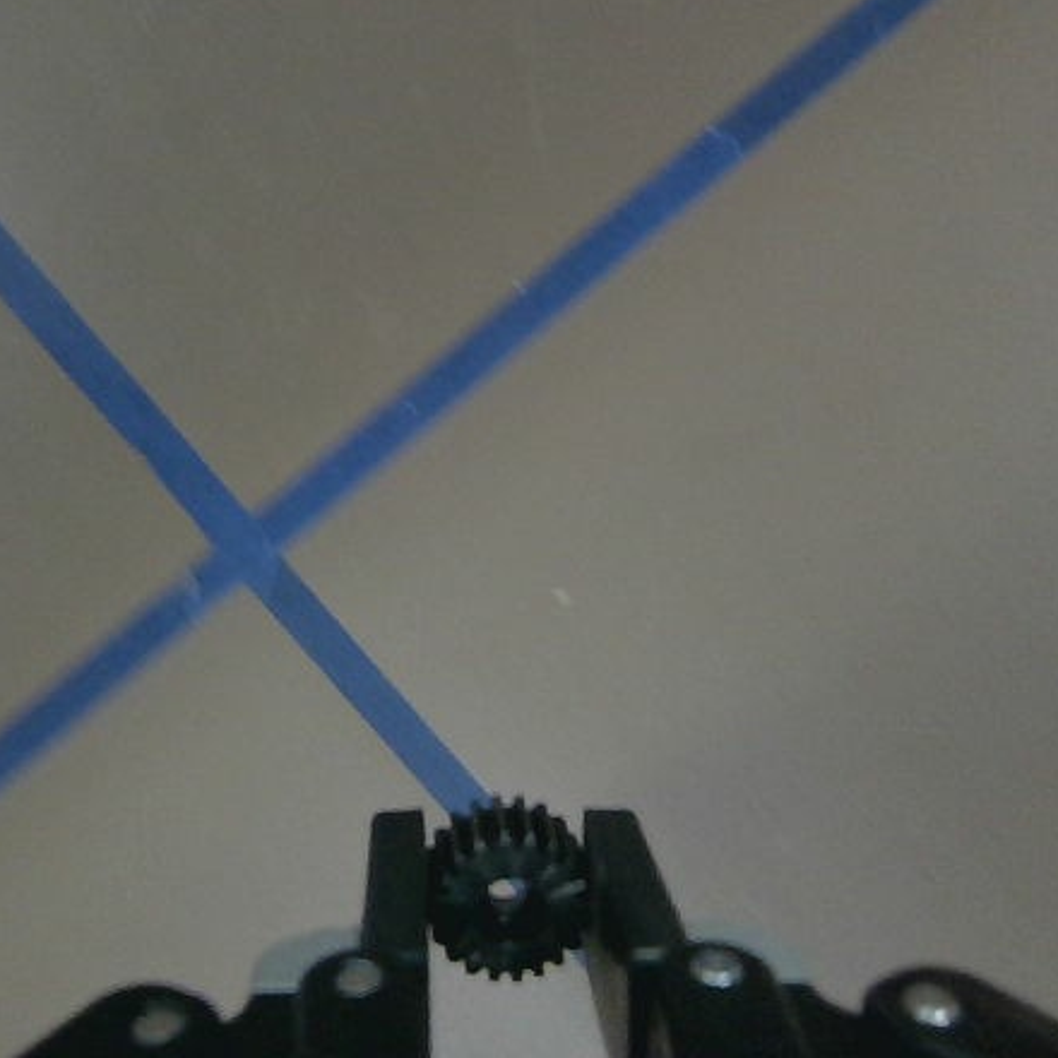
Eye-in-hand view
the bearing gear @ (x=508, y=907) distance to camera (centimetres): 13.4
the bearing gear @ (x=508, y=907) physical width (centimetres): 1.9
